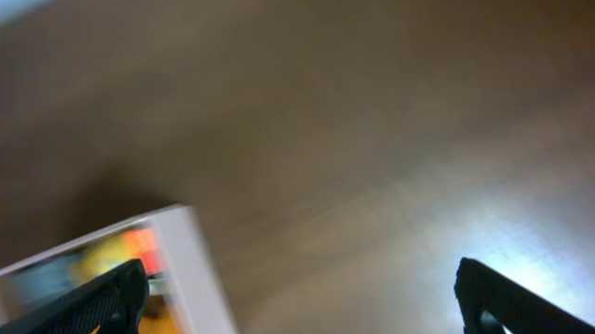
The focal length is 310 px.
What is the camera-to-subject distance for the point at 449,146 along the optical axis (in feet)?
1.200

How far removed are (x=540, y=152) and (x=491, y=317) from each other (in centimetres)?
37.4

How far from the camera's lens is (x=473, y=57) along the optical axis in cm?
36.4

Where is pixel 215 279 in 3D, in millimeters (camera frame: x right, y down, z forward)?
(-101, 139, 374)

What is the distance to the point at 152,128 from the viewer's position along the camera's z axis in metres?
0.376

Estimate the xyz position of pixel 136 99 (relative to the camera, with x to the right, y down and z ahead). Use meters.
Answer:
(-0.202, -0.085, 0.376)

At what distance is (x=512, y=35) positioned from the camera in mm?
363

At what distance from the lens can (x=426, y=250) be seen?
367mm

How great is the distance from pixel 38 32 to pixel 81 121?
0.127 m

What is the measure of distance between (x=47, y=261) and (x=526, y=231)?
541mm

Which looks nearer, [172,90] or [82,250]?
[82,250]

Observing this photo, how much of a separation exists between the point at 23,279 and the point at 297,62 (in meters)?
0.383

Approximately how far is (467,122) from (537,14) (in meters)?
0.153

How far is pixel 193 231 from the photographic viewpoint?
14.72 inches

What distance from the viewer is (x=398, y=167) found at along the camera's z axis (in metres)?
0.368

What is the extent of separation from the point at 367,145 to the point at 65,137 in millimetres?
381

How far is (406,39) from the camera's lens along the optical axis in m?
0.367

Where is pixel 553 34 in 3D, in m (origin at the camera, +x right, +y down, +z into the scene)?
(0.305, -0.159, 0.362)

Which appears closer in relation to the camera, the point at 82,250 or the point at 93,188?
the point at 82,250

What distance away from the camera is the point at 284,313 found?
1.221 feet
